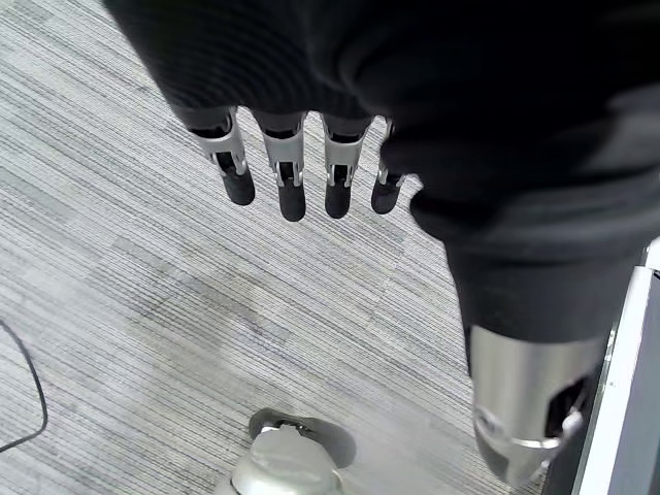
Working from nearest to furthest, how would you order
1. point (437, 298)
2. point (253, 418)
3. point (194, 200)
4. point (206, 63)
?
point (206, 63) → point (253, 418) → point (194, 200) → point (437, 298)

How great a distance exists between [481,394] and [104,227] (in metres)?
0.623

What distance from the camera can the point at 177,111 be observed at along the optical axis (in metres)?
0.094

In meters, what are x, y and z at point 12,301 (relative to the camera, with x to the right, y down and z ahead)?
(-0.490, 0.054, 0.485)

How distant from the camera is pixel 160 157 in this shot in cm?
57.5

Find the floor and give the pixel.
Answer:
[125, 290]

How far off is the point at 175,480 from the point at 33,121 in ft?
2.073

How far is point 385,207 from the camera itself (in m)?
0.189

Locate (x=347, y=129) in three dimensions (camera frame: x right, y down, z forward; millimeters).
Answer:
(4, -56, 132)

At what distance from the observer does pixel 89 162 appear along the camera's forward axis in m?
0.549

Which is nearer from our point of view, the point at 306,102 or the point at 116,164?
the point at 306,102

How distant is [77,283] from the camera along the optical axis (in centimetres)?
50.8

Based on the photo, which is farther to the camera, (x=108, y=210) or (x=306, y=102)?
(x=108, y=210)

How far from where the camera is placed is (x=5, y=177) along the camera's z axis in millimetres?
517

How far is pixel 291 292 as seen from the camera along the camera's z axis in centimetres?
57.5

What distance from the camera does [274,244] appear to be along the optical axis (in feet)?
1.923

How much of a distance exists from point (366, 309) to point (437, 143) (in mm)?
552
